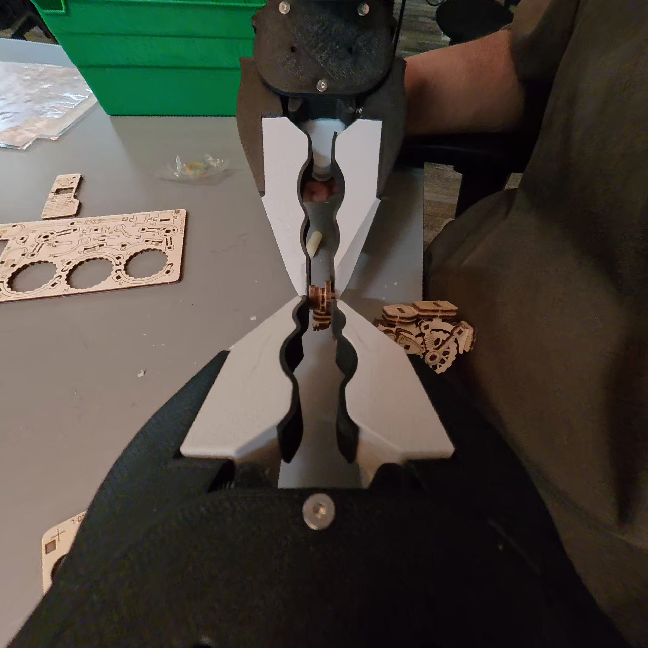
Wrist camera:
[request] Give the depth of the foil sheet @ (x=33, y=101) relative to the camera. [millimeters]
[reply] 362 mm
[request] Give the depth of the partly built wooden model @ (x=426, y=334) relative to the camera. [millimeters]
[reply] 161 mm
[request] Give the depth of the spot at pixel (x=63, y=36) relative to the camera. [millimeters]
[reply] 285 mm
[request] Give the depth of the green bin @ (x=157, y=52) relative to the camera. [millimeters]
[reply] 302 mm
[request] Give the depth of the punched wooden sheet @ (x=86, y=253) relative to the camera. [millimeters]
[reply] 227 mm
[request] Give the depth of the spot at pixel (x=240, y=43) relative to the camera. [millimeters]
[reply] 302 mm
